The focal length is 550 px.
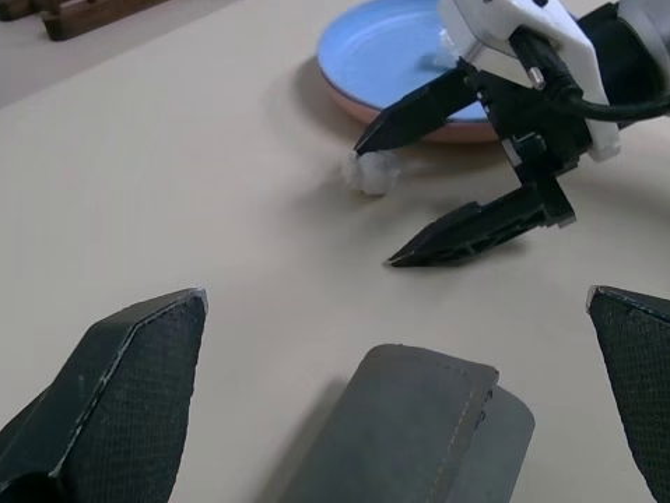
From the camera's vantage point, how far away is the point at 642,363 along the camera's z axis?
84 millimetres

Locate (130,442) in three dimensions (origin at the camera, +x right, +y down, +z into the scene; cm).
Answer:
(-2.6, 2.5, 7.1)

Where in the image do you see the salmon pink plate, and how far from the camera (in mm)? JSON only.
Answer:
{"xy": [458, 132], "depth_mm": 321}

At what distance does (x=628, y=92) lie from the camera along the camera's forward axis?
0.779 feet

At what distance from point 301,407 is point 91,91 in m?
0.340

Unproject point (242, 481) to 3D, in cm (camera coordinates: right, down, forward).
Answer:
(-3.2, 8.0, 19.0)

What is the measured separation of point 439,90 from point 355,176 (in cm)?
6.5

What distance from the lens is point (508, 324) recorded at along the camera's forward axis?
0.767ft

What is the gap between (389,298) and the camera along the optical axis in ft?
0.822

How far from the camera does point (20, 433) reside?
0.201ft

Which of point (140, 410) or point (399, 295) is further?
point (399, 295)

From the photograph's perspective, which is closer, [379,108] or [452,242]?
[452,242]

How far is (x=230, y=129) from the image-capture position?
371 mm

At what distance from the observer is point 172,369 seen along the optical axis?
0.087 meters

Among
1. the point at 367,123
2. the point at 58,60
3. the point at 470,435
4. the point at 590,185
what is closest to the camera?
the point at 470,435

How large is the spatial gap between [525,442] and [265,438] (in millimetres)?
91

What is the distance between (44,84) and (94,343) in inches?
17.83

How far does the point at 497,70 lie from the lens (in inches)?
8.75
